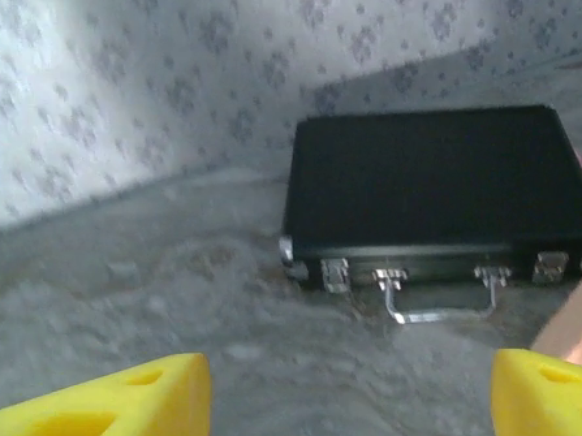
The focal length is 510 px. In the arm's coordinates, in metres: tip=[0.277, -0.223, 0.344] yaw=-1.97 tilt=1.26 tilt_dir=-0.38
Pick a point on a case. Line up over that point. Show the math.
Case: at (432, 181)
Where the gripper would land: below the picture
Offset right in the picture ≈ 0.066 m
Offset up in the picture ≈ 0.326 m
Picture right, in the arm's axes = (cos(yaw), sin(yaw)) = (cos(-1.97), sin(-1.97)) = (-0.389, -0.921)
Picture up, in the arm's axes = (-sin(yaw), cos(yaw)) = (0.921, -0.389)
Move = offset right × picture right + offset up × picture up = 0.066 × (-0.389, -0.921) + 0.326 × (0.921, -0.389) = (0.275, -0.188) m
Target = tip + move = (0.277, -0.223) + (0.275, -0.188) = (0.552, -0.411) m
Distance to move = √(0.275² + (-0.188)²) = 0.333 m
Lined up before the move (within 0.02 m)? 0.333 ≥ 0.02, so no
